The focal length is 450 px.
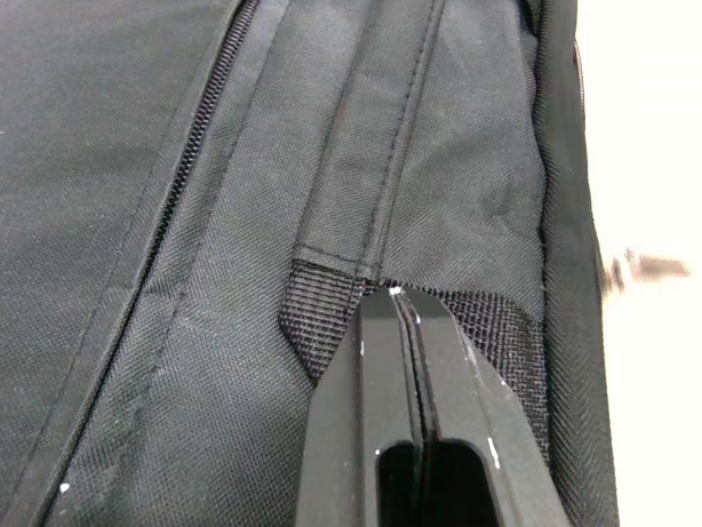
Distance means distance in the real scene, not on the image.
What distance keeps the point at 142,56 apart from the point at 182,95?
0.088 ft

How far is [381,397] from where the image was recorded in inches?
2.50

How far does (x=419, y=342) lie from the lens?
0.235 feet

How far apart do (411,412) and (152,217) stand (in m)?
0.08

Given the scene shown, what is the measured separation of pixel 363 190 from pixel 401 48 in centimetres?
5.0

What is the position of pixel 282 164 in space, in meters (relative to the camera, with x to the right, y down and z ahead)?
(-0.017, -0.025, 0.115)

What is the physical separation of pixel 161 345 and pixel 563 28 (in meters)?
0.15

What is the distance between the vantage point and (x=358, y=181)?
112mm

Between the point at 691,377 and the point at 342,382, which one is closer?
the point at 342,382

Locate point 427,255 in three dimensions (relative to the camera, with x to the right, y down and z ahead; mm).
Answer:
(17, -2, 104)

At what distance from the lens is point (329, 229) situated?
107 millimetres

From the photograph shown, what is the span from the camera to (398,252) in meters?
0.10

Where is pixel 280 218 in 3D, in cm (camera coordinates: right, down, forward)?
(-1.7, -1.1, 11.0)

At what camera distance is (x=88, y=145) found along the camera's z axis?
12.3cm

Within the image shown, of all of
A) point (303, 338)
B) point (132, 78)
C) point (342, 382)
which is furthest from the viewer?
point (132, 78)

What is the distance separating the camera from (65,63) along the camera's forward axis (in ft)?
0.47

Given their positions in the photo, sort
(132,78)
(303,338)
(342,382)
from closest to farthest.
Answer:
(342,382), (303,338), (132,78)

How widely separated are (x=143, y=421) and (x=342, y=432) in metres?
0.04

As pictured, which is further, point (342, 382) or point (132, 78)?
point (132, 78)

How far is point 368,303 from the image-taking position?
8.0cm

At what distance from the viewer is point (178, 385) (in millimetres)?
87

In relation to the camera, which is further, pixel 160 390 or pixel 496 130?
pixel 496 130

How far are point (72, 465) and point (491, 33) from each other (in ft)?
0.51
